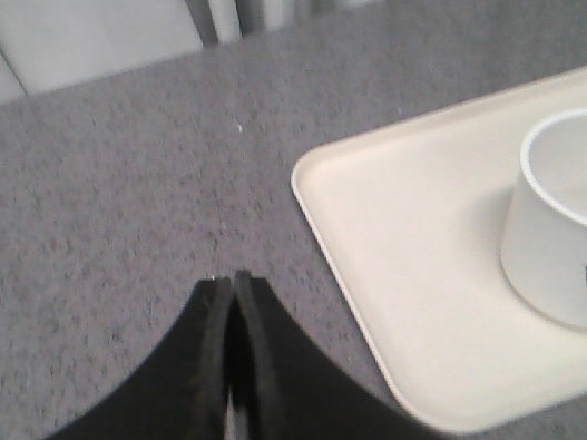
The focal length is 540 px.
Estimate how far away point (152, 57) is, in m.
0.58
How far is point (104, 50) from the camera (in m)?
0.56
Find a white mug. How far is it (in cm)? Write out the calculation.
Position in the image: (544, 250)
Edge pixels: (544, 120), (544, 313)
Size in the image = 313 - 120 = 193 px
Actual size: about 11.0 cm
Depth = focal length * actual size / size in the image = 540 * 11.0 / 193 = 30.8 cm
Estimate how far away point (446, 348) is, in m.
0.32
